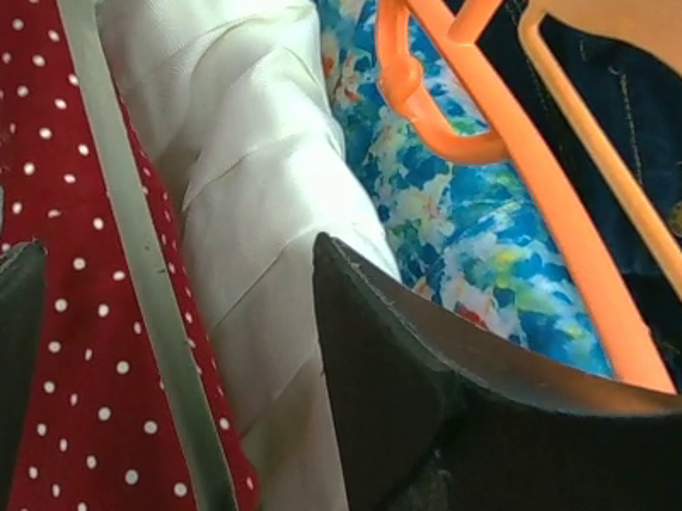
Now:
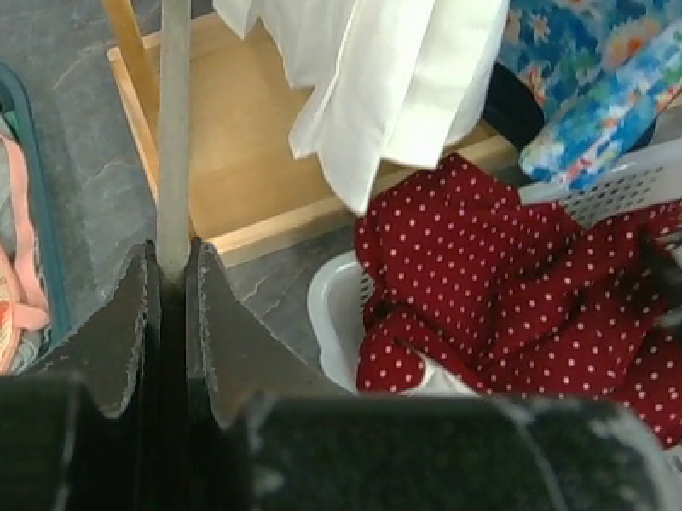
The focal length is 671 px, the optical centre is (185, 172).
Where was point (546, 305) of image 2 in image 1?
out of view
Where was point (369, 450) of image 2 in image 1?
on the gripper
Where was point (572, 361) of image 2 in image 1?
out of view
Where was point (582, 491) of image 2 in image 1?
on the gripper
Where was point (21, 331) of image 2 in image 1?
out of view
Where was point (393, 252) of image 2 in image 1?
out of view
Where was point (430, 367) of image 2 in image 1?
out of view
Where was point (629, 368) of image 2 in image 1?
out of view
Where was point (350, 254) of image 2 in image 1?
out of view
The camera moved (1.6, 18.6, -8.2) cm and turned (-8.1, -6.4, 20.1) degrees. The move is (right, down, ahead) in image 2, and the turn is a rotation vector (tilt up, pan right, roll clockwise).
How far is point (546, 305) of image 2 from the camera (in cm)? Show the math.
In image 1: out of view, so can't triangulate
Estimated depth ≈ 46.6 cm
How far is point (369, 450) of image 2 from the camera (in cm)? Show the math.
In image 1: it moves with the camera, so can't triangulate
Estimated depth ≈ 3.2 cm
